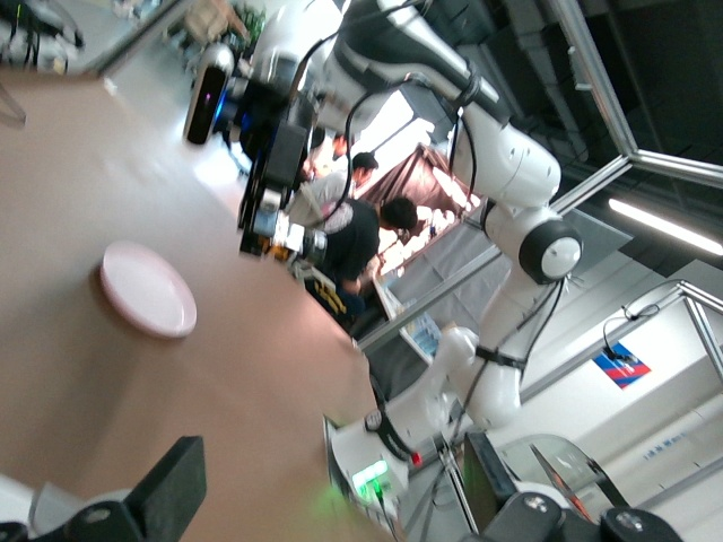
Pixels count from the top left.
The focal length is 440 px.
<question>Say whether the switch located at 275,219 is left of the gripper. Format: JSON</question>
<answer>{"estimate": true}</answer>
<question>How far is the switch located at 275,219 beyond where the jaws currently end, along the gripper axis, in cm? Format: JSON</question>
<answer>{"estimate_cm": 28.4}</answer>
